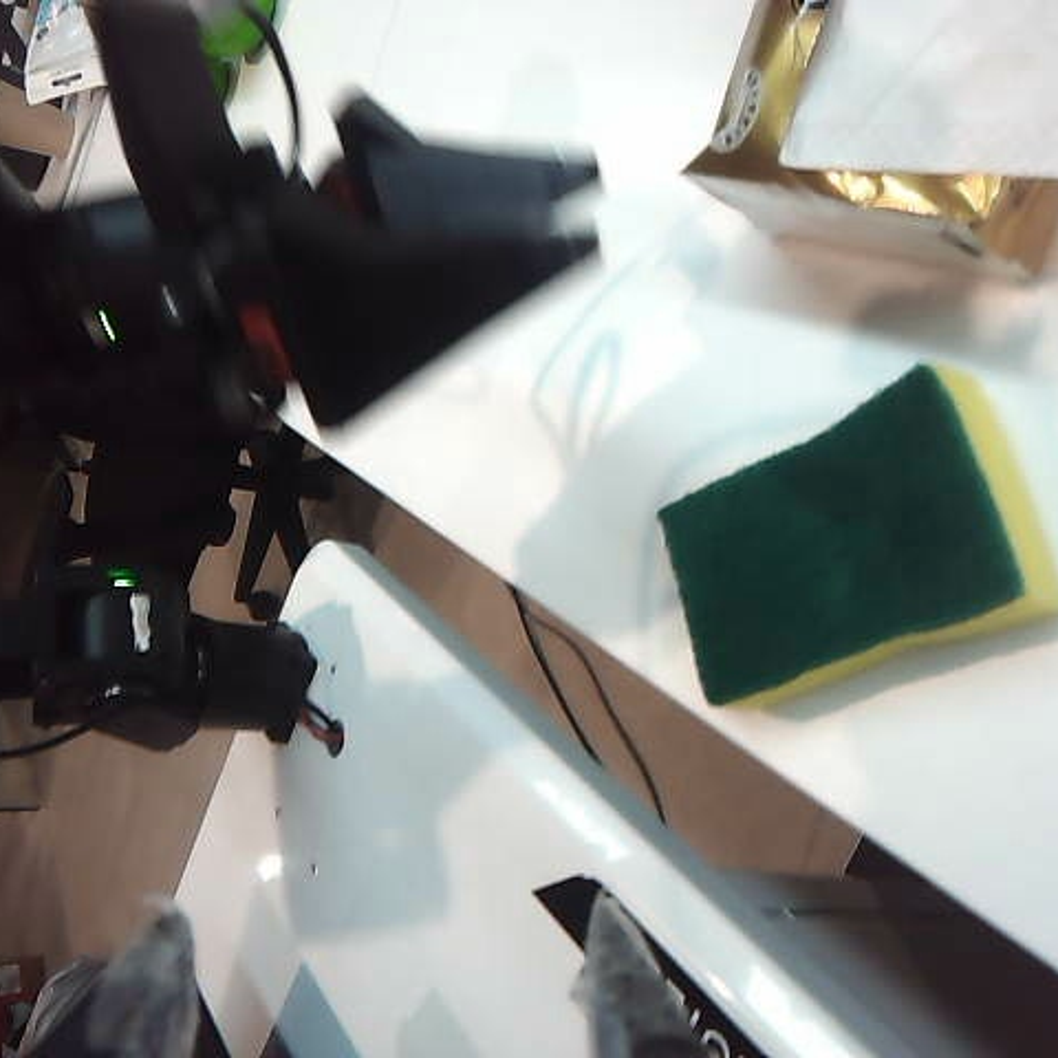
Which half of a mirrored copy of this photo contains the sponge, right or left? Answer: Left
With image rows numbered from the top starting at zero, is the row number of the gold tissue pack larger than that of the sponge? Answer: No
Turning the image 90 degrees clockwise, in which half would the sponge land, bottom or top? Answer: Bottom
If the photo is trimmed a little at a time from the top, which of the gold tissue pack or the sponge gets cut off first? Answer: The gold tissue pack
